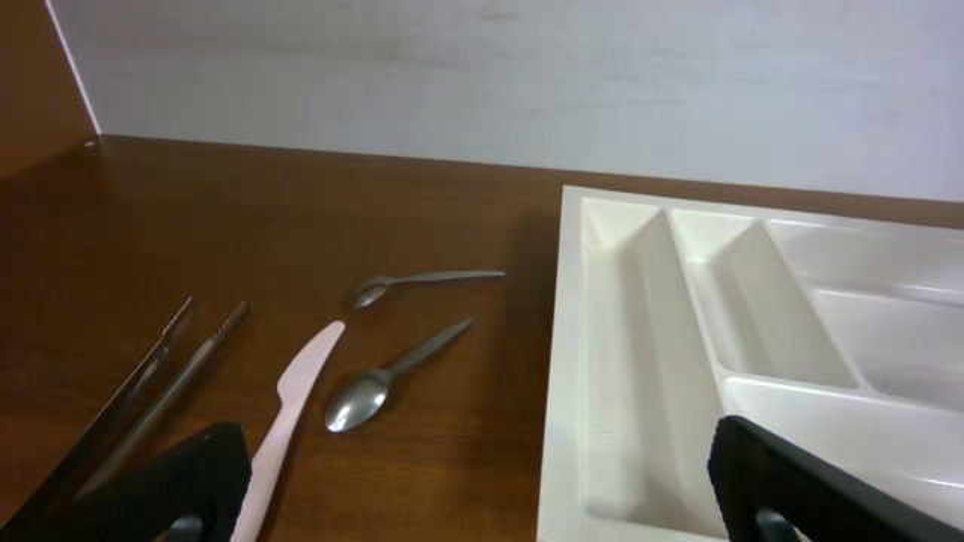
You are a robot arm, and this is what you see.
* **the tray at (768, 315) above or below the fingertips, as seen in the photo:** above
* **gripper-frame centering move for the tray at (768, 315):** right 22 cm and down 12 cm
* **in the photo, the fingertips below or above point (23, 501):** above
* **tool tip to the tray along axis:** 25 cm
